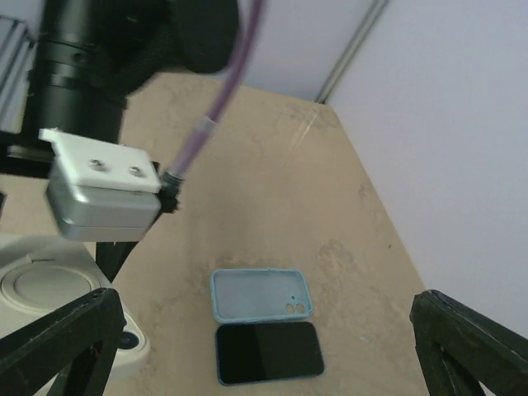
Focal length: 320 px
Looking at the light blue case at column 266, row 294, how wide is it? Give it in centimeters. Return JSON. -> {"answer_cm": 7.9}
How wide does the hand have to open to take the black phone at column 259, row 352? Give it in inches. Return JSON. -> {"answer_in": 2.7}
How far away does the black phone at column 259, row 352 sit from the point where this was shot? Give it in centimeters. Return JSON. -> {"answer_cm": 41.4}
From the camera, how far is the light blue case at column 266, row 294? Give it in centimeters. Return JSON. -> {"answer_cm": 47.6}
